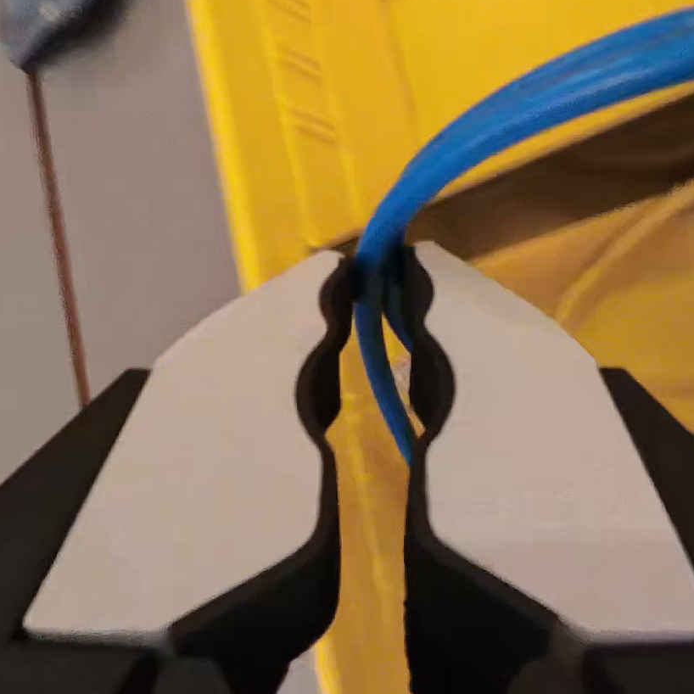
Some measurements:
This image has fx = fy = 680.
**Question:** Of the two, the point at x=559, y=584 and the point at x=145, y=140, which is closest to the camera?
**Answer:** point at x=559, y=584

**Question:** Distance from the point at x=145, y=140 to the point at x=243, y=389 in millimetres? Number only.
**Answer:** 321

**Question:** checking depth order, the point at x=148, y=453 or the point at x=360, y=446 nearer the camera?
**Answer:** point at x=148, y=453

